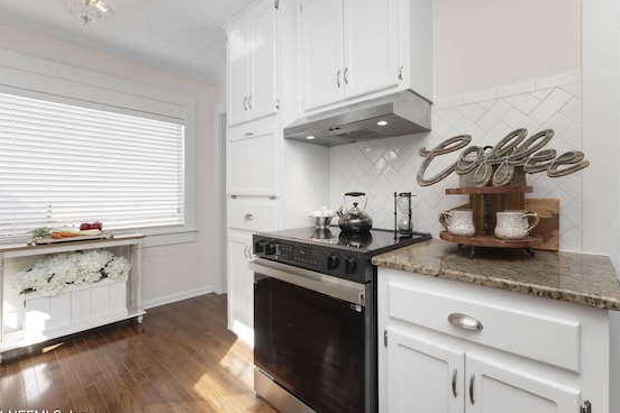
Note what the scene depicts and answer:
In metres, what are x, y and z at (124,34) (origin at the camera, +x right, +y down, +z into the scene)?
(-1.68, -1.56, 2.66)

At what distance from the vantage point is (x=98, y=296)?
2710mm

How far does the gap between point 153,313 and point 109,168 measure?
1562 millimetres

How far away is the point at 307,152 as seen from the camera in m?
2.17

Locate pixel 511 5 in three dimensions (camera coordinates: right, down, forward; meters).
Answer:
(1.04, -1.04, 1.42)

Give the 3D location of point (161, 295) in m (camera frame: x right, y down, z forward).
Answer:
(-1.67, 1.01, 3.39)

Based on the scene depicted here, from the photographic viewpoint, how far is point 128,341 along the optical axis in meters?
2.56

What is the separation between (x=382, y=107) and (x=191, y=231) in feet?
9.56

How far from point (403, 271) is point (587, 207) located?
0.89 meters

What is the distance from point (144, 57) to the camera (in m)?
3.09

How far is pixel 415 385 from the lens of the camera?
113 centimetres

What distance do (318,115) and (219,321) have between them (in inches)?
86.7

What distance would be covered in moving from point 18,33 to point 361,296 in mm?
3529

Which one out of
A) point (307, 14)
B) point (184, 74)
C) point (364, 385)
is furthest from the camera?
point (184, 74)

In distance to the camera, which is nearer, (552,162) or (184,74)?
(552,162)

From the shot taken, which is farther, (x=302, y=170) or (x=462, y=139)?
(x=302, y=170)

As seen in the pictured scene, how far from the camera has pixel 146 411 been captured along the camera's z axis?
172 centimetres

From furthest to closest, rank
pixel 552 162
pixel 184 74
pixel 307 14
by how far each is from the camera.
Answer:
1. pixel 184 74
2. pixel 307 14
3. pixel 552 162

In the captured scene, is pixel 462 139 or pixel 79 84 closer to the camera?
pixel 462 139

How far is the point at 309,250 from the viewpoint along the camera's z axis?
57.3 inches

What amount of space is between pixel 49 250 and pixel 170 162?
1.40 metres

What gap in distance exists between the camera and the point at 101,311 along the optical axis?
2731mm

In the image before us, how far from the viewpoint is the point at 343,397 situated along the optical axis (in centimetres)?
134
